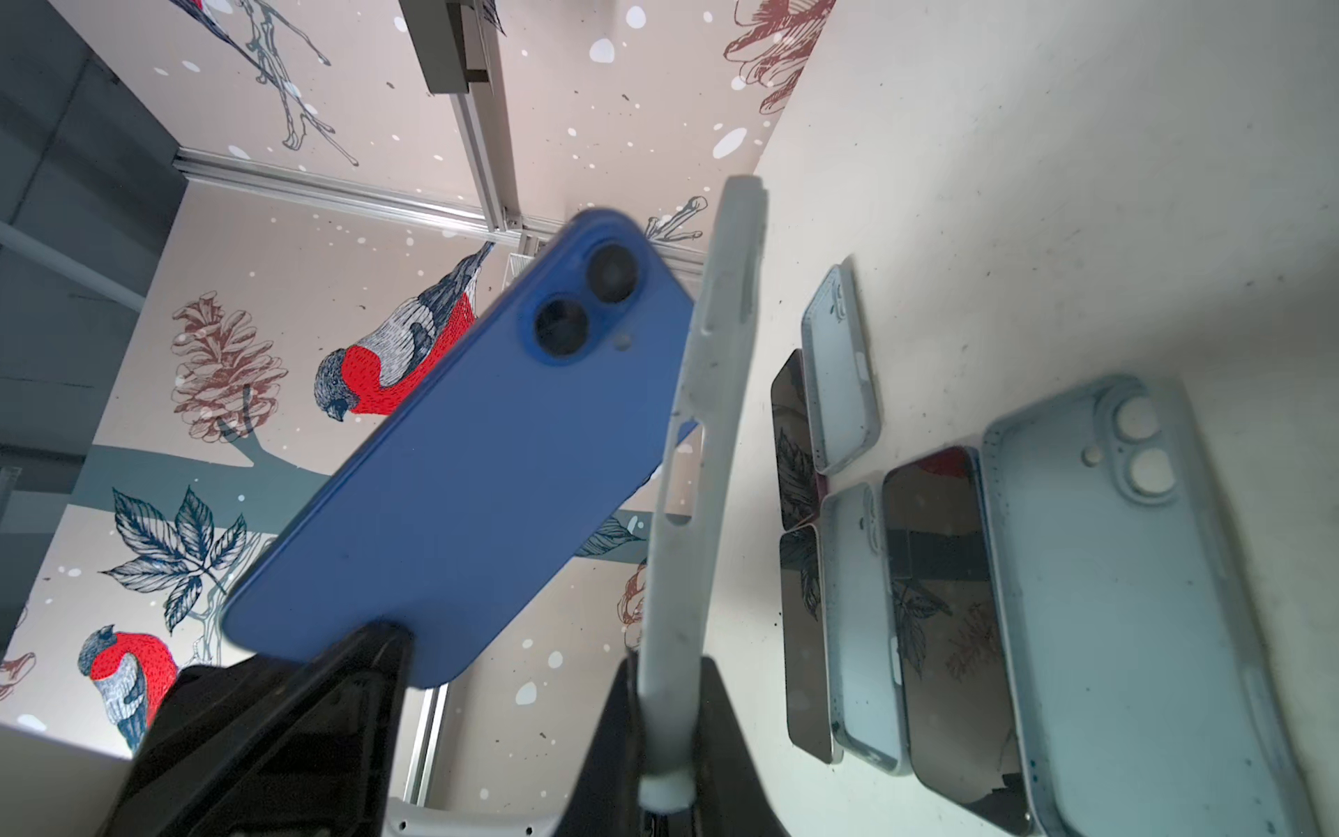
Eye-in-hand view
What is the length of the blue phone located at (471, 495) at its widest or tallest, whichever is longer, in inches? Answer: 5.3 inches
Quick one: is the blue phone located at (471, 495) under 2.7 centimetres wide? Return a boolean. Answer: False
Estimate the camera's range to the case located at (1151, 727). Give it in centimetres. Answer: 14.8 centimetres
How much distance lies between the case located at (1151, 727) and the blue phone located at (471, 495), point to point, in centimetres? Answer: 21.9 centimetres
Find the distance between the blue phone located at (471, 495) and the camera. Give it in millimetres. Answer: 129 millimetres
